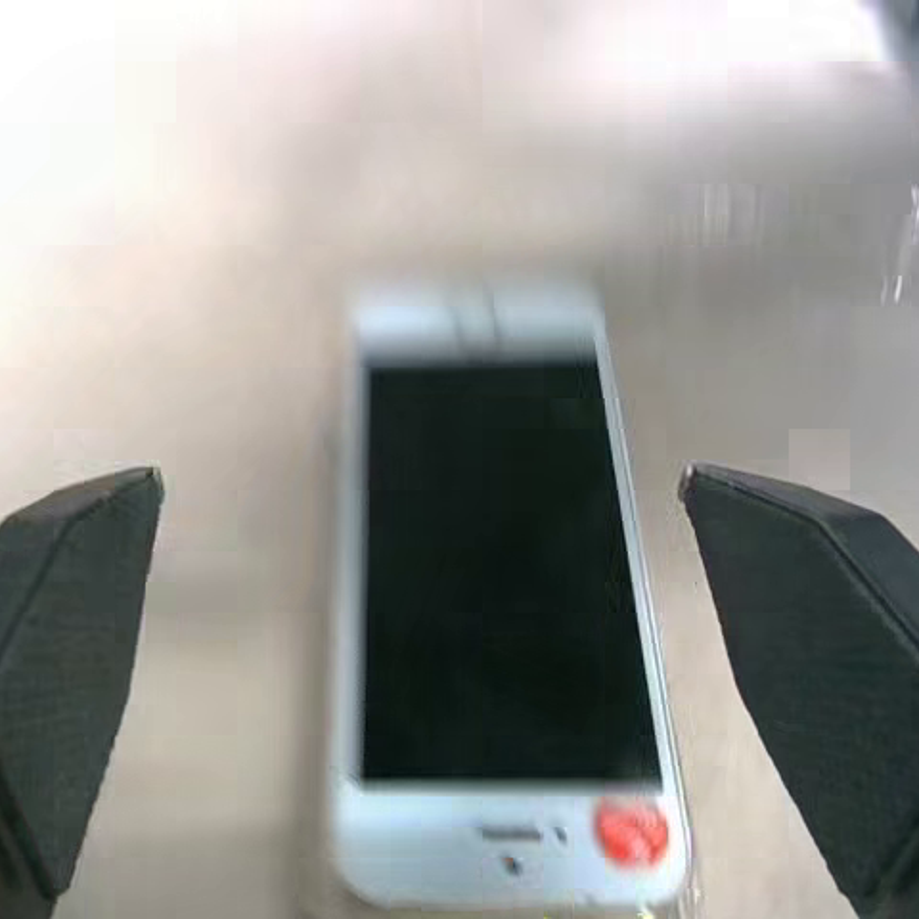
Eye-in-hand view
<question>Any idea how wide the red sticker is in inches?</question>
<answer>0.4 inches.</answer>
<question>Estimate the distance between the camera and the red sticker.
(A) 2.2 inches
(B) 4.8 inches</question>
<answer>(B)</answer>
